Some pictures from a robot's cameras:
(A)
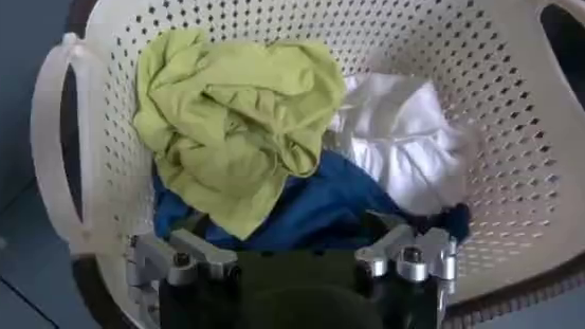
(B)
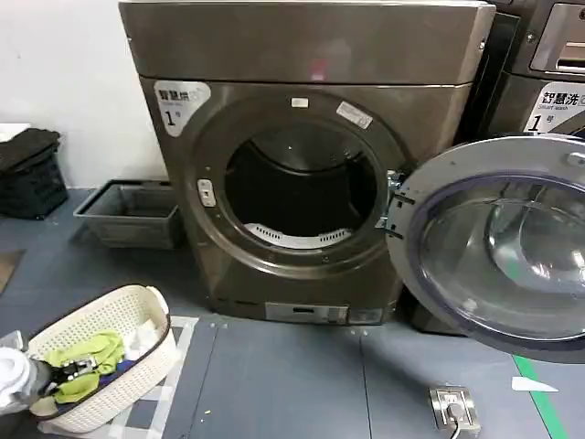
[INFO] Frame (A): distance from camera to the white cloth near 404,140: 341 millimetres
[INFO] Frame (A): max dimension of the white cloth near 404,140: 157 millimetres
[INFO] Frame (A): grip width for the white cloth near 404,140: 98 millimetres
